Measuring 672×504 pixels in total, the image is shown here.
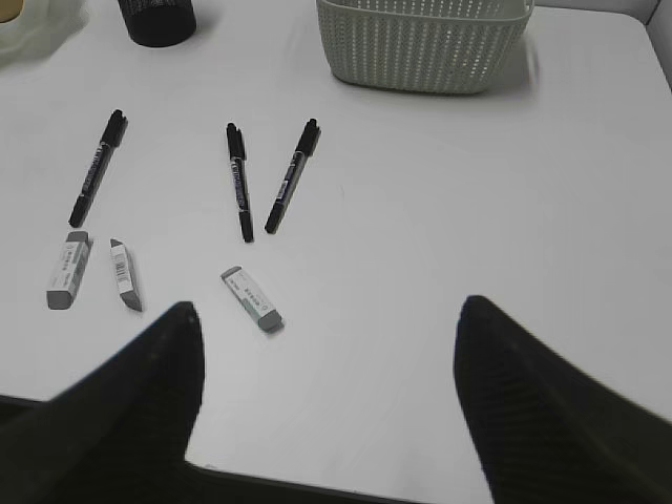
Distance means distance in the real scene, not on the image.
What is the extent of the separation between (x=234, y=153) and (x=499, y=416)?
1.300 ft

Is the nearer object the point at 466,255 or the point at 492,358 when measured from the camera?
the point at 492,358

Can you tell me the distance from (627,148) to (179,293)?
41.1cm

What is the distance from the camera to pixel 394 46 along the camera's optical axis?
47.7cm

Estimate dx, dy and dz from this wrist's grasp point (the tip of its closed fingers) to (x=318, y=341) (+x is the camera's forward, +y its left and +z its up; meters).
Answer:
(0.236, 0.013, -0.050)

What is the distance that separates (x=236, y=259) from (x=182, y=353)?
0.300 m

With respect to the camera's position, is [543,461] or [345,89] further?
[345,89]

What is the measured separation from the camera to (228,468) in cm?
30.9

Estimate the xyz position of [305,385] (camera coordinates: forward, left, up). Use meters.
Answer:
(0.338, 0.022, -0.100)

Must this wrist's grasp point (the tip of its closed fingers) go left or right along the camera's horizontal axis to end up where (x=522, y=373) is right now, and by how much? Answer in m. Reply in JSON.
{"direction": "right", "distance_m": 0.032}

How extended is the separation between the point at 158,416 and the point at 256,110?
0.445 metres

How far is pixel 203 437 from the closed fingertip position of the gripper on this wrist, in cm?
23.7

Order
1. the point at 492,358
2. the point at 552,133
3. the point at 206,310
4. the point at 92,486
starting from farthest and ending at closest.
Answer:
the point at 552,133
the point at 206,310
the point at 492,358
the point at 92,486

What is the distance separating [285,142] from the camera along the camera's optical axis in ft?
1.573

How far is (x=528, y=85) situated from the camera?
0.532 metres

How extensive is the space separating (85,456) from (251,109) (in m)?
0.470

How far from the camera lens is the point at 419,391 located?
0.336 meters

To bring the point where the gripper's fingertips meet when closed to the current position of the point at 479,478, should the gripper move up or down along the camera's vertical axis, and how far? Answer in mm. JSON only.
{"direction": "down", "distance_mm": 119}

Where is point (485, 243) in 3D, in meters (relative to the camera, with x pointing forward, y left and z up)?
(0.408, -0.116, -0.008)

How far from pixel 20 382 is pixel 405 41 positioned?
40.5 centimetres

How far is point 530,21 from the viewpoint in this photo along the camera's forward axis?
603mm

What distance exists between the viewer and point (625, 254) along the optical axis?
40.3cm

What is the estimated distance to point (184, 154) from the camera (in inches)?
18.48

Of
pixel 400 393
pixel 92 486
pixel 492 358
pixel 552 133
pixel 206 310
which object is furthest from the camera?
pixel 552 133

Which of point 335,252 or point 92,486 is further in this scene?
point 335,252

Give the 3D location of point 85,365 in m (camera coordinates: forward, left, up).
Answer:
(0.348, 0.169, -0.089)

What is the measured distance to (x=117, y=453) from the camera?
0.075 meters
